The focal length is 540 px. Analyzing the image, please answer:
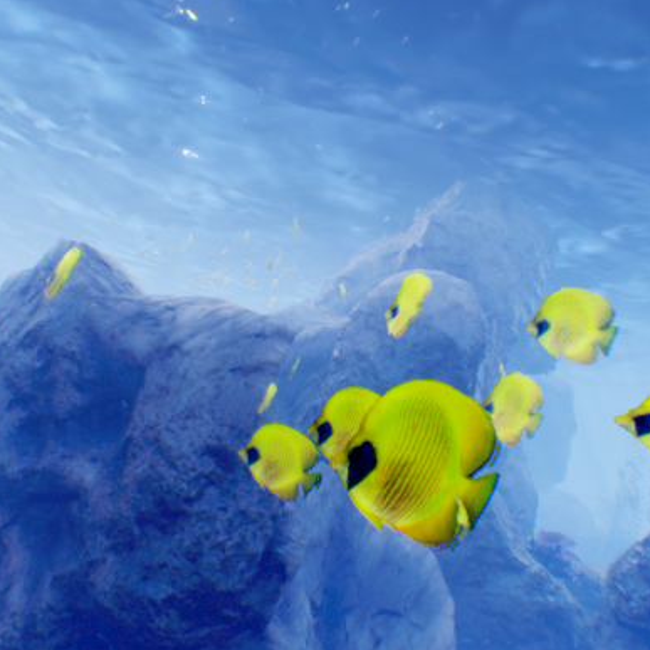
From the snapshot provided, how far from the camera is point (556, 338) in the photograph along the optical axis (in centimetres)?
389

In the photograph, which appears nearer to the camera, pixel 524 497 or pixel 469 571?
pixel 469 571

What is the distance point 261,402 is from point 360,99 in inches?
363

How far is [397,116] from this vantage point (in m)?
13.1

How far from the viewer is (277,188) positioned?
65.6 ft

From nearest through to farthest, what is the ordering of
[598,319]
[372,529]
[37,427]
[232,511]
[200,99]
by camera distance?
[598,319], [232,511], [37,427], [372,529], [200,99]

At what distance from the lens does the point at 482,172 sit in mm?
15078

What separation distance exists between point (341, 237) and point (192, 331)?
721 inches

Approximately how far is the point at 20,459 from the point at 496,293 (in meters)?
10.8

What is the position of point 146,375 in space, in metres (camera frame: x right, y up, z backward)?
(-2.11, -0.55, -6.55)

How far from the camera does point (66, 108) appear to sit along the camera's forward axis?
16870 millimetres

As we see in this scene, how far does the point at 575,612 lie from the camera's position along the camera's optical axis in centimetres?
1041

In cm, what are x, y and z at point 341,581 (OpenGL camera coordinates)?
(28, -407, -936)

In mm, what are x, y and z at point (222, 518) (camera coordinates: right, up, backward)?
(-1044, -1928, -5857)

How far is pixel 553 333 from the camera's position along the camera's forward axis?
12.9 ft

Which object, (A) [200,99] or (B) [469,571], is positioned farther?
(A) [200,99]

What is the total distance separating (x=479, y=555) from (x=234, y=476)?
6331 mm

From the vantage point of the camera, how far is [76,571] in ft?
20.2

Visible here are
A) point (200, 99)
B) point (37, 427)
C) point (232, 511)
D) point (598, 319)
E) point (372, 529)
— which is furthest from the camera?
point (200, 99)

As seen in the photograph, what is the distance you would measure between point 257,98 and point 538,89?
7.03 m

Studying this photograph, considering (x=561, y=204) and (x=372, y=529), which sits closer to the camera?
(x=372, y=529)

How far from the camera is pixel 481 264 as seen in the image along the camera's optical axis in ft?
45.5

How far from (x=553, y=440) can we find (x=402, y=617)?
27.3 metres
